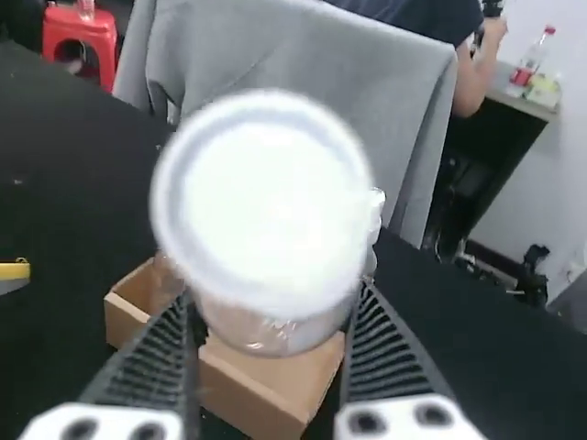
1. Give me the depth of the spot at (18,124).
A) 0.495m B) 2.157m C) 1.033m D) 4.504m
A
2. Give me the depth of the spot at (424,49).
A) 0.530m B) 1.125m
A
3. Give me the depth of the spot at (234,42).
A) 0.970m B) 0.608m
B
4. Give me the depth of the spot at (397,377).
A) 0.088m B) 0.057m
A
